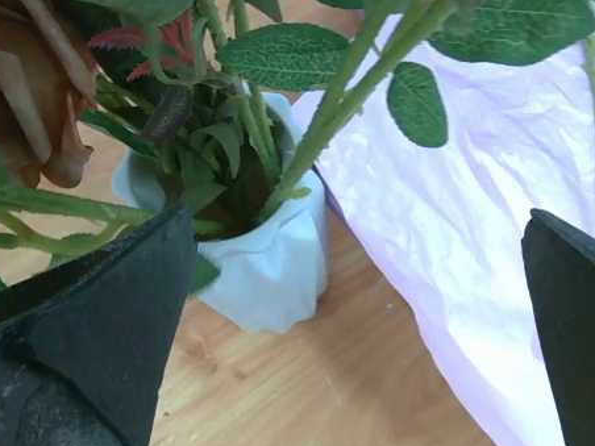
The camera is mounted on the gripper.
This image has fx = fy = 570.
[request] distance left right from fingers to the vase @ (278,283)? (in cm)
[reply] Left 3.6 centimeters.
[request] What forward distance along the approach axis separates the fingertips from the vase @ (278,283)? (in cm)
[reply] 3.2 centimeters.
